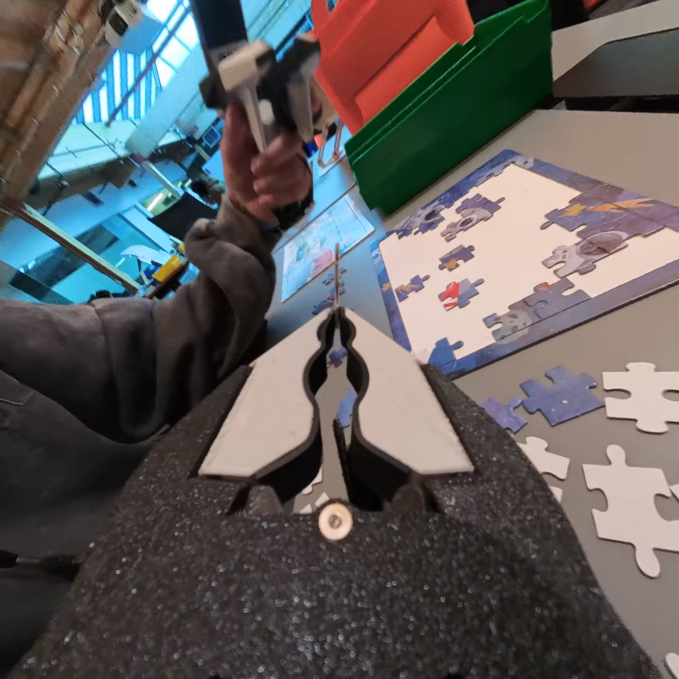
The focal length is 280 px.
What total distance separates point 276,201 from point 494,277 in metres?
0.229

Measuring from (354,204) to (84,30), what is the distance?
572.7 centimetres

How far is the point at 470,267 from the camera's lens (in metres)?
0.281

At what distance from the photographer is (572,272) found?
0.209 metres

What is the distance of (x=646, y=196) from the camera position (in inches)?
8.26

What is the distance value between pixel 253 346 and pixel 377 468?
16.42 inches

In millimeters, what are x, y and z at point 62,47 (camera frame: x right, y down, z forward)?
(-3578, -3760, 3674)

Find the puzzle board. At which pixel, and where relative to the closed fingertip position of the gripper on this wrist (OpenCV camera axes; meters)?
[514,205], offset (0.183, -0.124, 0.144)

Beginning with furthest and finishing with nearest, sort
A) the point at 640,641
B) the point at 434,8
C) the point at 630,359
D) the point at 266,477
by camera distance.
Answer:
1. the point at 434,8
2. the point at 630,359
3. the point at 640,641
4. the point at 266,477

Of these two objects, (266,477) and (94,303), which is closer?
(266,477)

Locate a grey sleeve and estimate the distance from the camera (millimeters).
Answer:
(147, 349), 378 millimeters

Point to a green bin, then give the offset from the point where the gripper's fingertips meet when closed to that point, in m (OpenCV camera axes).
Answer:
(448, 121), offset (0.152, -0.288, 0.243)

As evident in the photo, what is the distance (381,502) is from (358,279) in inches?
11.49

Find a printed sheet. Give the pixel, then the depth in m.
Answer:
(323, 242), 0.599 m

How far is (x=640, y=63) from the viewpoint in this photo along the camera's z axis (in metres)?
0.309

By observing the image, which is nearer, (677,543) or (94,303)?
(677,543)

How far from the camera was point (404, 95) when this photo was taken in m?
0.530

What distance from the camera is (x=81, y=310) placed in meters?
0.358

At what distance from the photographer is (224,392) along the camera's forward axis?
85 mm

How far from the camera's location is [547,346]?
0.190 meters

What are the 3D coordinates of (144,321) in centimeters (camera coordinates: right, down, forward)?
(-26.2, -2.4, 38.3)

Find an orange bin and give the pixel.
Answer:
[386,55]
